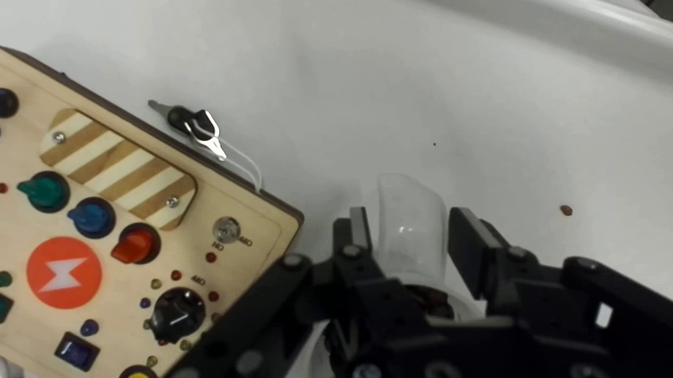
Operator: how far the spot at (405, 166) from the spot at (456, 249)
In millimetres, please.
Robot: 83 mm
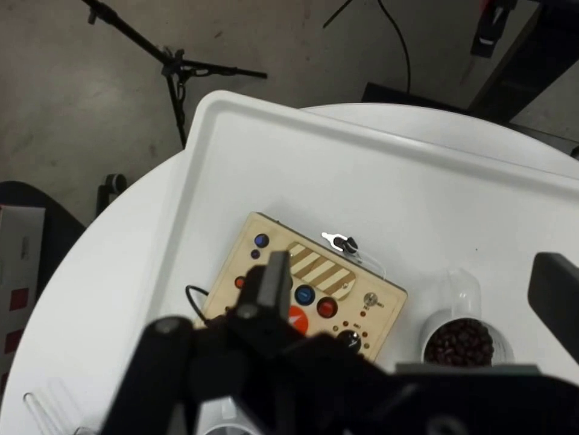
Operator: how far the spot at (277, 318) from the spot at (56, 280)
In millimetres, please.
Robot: 567 mm
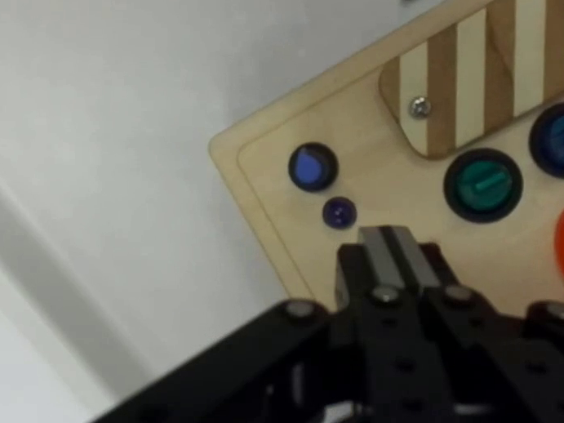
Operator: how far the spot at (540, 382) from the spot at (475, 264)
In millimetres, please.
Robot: 92 mm
